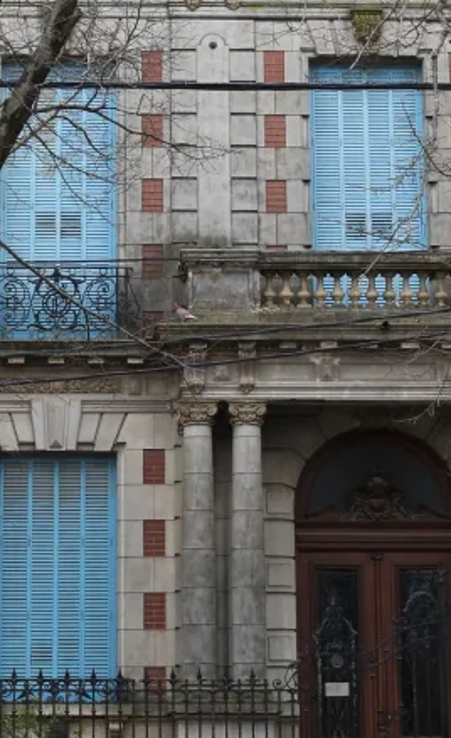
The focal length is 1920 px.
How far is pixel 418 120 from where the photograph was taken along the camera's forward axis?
2458 centimetres

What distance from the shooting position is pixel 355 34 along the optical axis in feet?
79.7

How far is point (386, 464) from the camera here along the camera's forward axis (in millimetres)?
24330

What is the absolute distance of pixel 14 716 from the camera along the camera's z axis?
62.6 feet

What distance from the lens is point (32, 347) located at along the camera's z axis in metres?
23.4

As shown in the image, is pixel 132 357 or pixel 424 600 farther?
pixel 132 357

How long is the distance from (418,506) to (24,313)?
5.49 m

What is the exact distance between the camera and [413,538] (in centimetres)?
2397

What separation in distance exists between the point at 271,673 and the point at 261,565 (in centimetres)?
127

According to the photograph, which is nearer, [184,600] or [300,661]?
[300,661]

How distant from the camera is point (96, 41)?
18786 mm

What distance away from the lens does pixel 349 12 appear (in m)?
24.4

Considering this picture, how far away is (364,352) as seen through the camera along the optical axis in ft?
74.5

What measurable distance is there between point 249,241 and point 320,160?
1511 millimetres

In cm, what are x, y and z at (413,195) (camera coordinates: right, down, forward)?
(234, -217, 2407)

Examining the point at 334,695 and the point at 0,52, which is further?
the point at 0,52

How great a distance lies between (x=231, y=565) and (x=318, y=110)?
604cm

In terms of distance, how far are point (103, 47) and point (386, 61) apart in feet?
14.1

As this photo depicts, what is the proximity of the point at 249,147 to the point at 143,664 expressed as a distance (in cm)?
657

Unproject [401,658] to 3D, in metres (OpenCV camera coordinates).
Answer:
(1.74, 2.87, 19.20)

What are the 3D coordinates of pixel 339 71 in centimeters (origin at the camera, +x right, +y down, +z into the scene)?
(147, -386, 2484)
